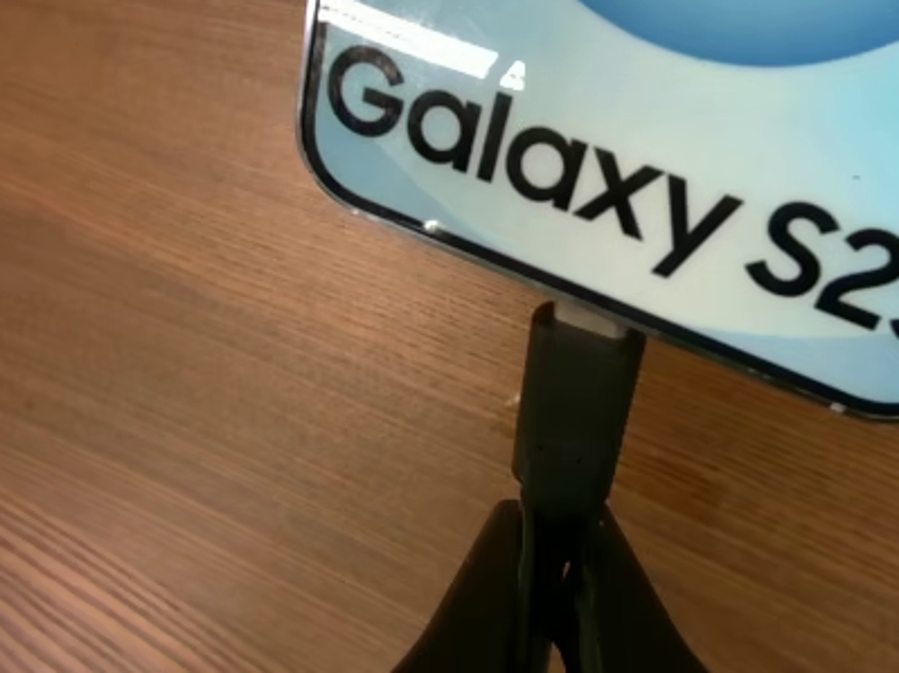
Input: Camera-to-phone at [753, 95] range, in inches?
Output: 2.4 inches
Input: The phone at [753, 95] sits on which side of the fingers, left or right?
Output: right
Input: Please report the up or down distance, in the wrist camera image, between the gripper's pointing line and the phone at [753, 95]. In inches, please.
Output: up by 2.3 inches
